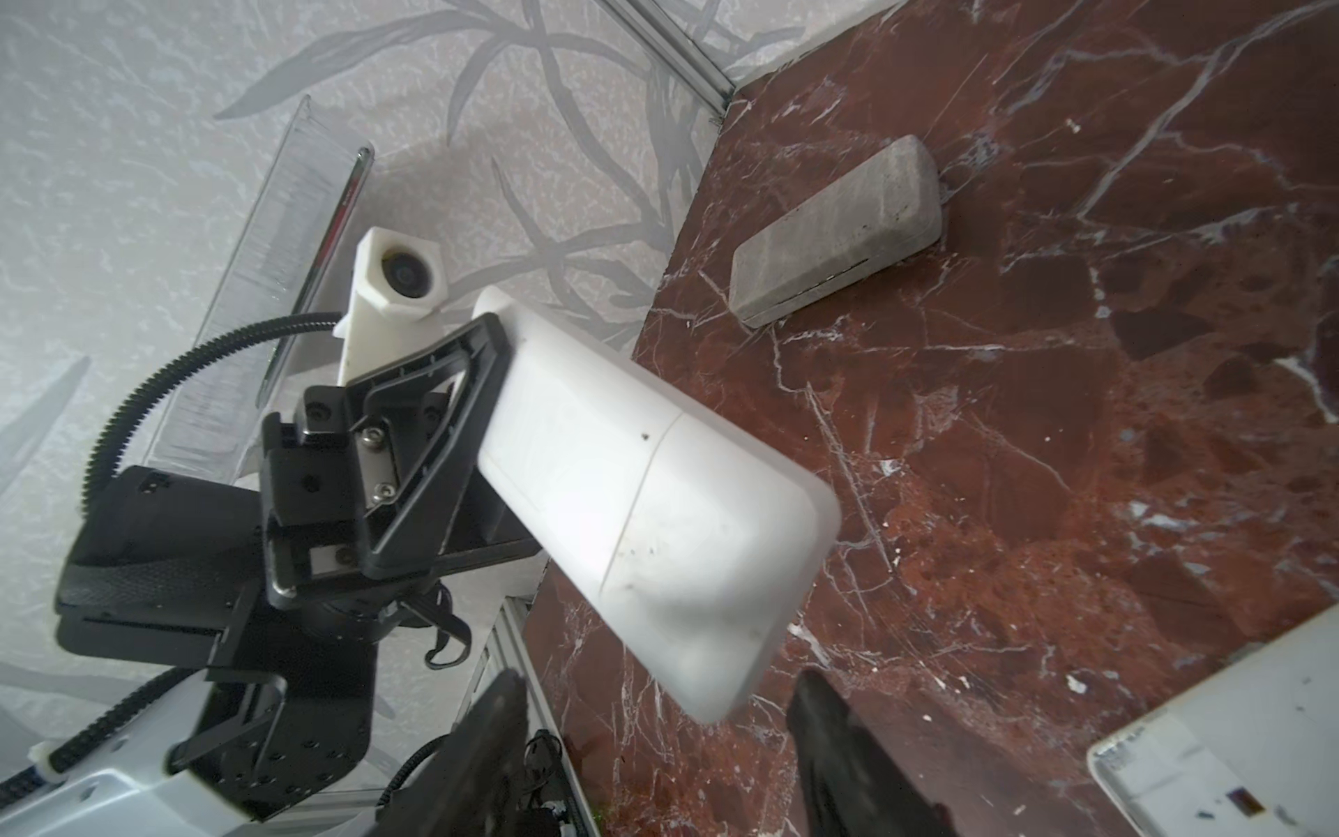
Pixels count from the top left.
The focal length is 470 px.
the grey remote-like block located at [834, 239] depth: 0.332 m
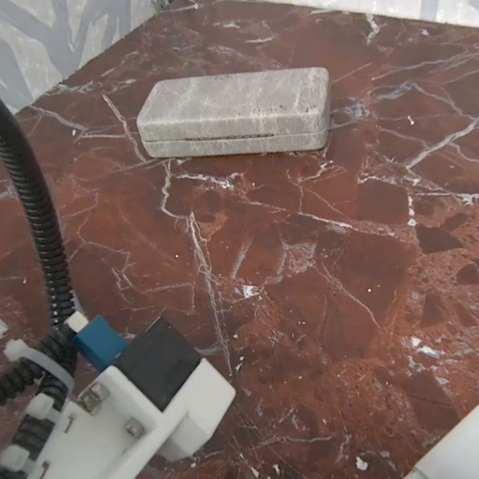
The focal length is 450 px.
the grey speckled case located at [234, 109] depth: 0.365 m
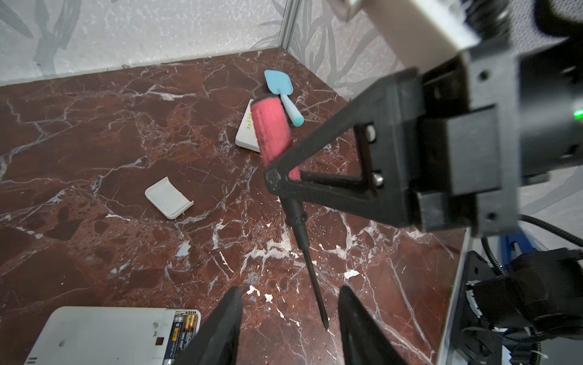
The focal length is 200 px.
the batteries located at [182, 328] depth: 0.216 m
